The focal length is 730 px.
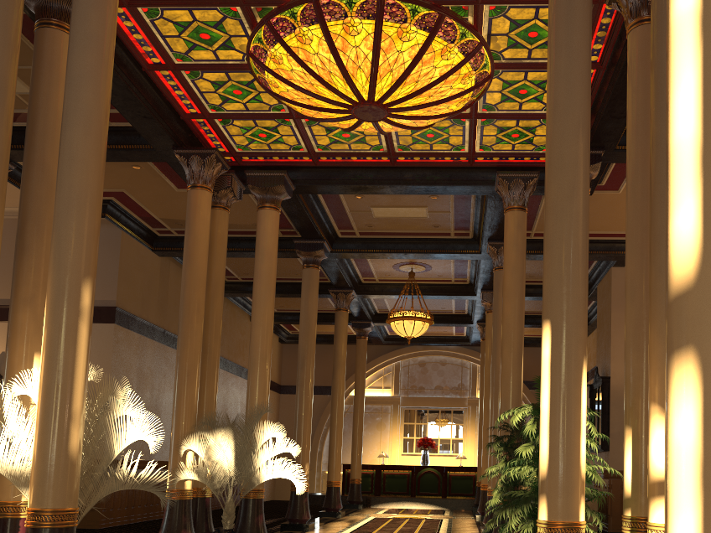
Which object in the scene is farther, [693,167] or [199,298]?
[199,298]

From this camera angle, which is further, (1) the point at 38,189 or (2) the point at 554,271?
(1) the point at 38,189

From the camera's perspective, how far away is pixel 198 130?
37.8ft

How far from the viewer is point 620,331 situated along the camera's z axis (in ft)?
51.8

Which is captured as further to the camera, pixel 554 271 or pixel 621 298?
pixel 621 298

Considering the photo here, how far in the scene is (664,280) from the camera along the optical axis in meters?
5.41

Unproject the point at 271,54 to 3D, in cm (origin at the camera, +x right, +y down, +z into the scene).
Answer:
(-96, -235, 899)

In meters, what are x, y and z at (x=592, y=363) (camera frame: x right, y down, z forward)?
(7.79, 3.10, 23.20)

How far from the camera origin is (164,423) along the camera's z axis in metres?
17.1

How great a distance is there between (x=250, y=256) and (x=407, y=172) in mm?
5606

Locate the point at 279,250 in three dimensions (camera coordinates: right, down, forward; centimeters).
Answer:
(-164, -30, 1640)

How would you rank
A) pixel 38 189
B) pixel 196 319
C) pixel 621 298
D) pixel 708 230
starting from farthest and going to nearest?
pixel 621 298, pixel 196 319, pixel 38 189, pixel 708 230

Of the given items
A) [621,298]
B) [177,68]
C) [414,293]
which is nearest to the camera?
[177,68]

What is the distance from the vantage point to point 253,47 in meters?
9.12

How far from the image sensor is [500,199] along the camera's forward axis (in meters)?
12.7

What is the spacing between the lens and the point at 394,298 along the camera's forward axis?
20.1 metres

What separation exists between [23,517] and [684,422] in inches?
244

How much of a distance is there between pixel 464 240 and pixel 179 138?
261 inches

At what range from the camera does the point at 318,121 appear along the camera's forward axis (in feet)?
33.0

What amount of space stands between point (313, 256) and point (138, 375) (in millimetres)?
4538

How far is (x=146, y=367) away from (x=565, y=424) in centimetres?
1270

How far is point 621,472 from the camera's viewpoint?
14.9m

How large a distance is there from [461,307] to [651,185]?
54.1 ft
